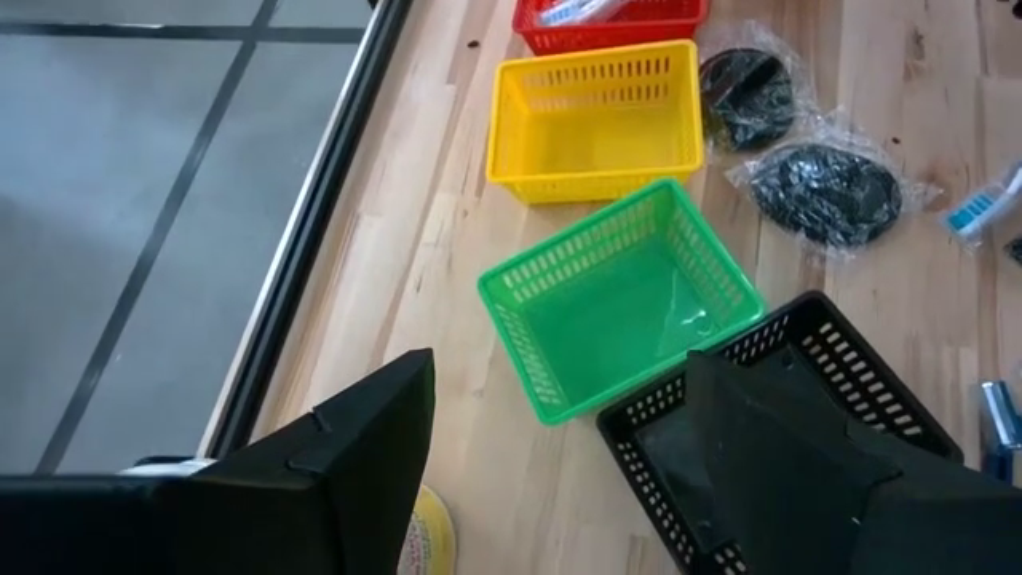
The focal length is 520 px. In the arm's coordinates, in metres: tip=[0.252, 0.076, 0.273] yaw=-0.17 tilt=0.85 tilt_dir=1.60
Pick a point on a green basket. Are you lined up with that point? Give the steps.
Green basket: at (629, 293)
Going straight down, the gripper lands at: (622, 504)
Error right in the image ≈ 0.021 m
Error up in the image ≈ 0.145 m
Image right, in the arm's axes = (cos(yaw), sin(yaw)) = (cos(-0.17), sin(-0.17)) = (0.986, -0.169)
Image up, in the arm's axes = (-sin(yaw), cos(yaw)) = (0.169, 0.986)
Move = error right · image right + error up · image up = 0.021 · (0.986, -0.169) + 0.145 · (0.169, 0.986) = (0.045, 0.139) m
New position = tip + move = (0.252, 0.076) + (0.045, 0.139) = (0.297, 0.215) m
Length of the move = √(0.045² + 0.139²) = 0.146 m
Lined up (within 0.02 m)? 0.146 ≥ 0.02, so no
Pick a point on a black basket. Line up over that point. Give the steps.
Black basket: at (807, 341)
Going straight down, the gripper lands at: (622, 504)
Error right in the image ≈ 0.127 m
Error up in the image ≈ 0.092 m
Image right, in the arm's axes = (cos(yaw), sin(yaw)) = (cos(-0.17), sin(-0.17)) = (0.986, -0.169)
Image up, in the arm's axes = (-sin(yaw), cos(yaw)) = (0.169, 0.986)
Move = error right · image right + error up · image up = 0.127 · (0.986, -0.169) + 0.092 · (0.169, 0.986) = (0.141, 0.069) m
New position = tip + move = (0.252, 0.076) + (0.141, 0.069) = (0.393, 0.145) m
Length of the move = √(0.141² + 0.069²) = 0.157 m
Lined up already (within 0.02 m)? 0.157 ≥ 0.02, so no
